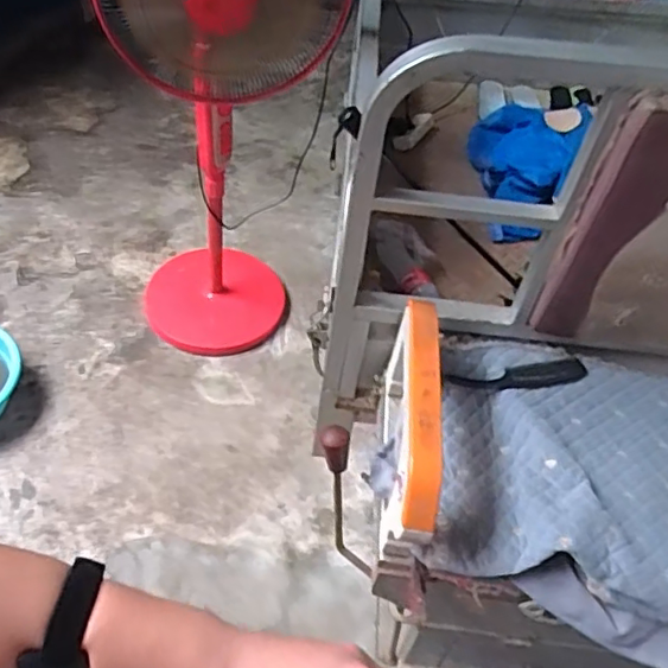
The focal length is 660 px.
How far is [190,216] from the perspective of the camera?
7.857 feet

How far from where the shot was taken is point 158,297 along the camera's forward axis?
2.06 meters

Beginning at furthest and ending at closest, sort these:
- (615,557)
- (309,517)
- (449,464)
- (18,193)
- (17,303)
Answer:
(18,193)
(17,303)
(309,517)
(449,464)
(615,557)

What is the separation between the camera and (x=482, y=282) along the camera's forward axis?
1.58 m

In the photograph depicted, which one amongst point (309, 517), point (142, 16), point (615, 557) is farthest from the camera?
point (309, 517)

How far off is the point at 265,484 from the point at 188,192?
4.044 feet

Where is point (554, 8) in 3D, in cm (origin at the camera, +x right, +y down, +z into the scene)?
(65.8, -97.8, 199.1)

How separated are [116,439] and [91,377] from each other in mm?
237

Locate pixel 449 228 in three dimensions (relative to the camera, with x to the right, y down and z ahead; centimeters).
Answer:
(26.1, -24.6, 154.4)

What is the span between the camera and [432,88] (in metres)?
1.98

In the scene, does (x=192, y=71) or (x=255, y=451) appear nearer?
(x=192, y=71)

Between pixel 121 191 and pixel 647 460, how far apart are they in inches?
82.37

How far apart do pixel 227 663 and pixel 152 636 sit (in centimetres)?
4.5

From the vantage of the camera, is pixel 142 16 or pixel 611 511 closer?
pixel 611 511

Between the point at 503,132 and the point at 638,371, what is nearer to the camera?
the point at 638,371

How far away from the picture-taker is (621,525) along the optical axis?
35.77 inches

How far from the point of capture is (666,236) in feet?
2.80

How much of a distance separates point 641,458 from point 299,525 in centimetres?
85.4

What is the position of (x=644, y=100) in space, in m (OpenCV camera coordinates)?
(0.340, -0.259, 0.749)

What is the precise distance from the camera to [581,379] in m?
1.05

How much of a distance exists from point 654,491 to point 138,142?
2.38m

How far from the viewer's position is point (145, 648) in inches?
14.91

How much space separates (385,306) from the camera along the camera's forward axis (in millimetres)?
1054
